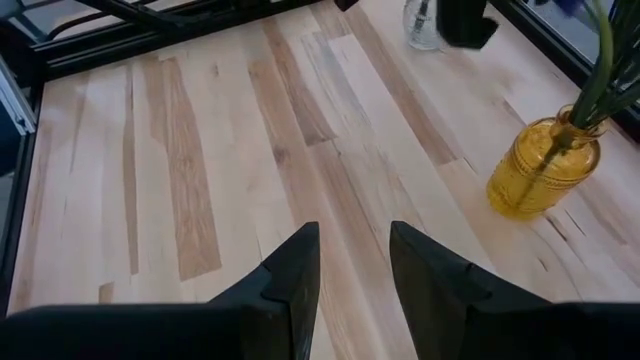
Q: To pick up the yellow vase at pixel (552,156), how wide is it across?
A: 6.0 centimetres.
